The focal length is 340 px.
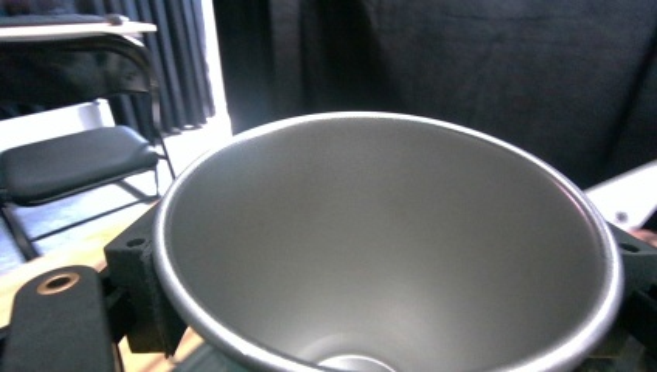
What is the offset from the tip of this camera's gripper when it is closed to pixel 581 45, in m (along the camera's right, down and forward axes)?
(0.597, -0.345, 0.686)

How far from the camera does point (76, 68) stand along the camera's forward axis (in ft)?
2.612

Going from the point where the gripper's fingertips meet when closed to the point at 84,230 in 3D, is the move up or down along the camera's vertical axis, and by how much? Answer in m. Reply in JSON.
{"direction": "down", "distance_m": 0.172}

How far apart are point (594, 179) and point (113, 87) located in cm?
127.8

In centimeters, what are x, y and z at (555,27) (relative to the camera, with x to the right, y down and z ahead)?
(55.7, -39.1, 81.9)

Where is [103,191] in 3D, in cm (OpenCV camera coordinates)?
(-111.2, 2.5, 164.6)

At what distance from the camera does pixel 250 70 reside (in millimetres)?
1333

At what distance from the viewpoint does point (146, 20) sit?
180.1 cm

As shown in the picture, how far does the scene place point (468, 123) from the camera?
1.052 metres

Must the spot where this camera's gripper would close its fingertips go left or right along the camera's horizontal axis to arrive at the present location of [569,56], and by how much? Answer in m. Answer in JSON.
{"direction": "right", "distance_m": 0.584}

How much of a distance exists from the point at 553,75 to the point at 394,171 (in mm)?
961

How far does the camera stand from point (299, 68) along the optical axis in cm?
141.0

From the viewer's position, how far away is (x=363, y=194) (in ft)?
0.428

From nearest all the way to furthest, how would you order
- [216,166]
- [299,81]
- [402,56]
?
[216,166], [402,56], [299,81]

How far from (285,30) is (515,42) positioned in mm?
815

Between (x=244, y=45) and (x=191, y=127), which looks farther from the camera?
(x=191, y=127)

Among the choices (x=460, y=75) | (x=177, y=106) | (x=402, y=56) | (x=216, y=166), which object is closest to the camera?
(x=216, y=166)

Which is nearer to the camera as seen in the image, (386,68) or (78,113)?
(386,68)

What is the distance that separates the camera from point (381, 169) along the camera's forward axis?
0.418ft

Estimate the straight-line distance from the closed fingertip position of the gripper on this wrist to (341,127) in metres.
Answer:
0.031

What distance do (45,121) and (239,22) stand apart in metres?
0.899

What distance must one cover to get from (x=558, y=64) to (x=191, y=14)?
188.3cm

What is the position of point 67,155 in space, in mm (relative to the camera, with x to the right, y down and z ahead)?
(-760, -89, 971)

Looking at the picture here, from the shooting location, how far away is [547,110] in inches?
35.33

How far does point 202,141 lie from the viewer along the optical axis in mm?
2169

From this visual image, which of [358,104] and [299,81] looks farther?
[299,81]

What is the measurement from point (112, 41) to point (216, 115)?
1.513 metres
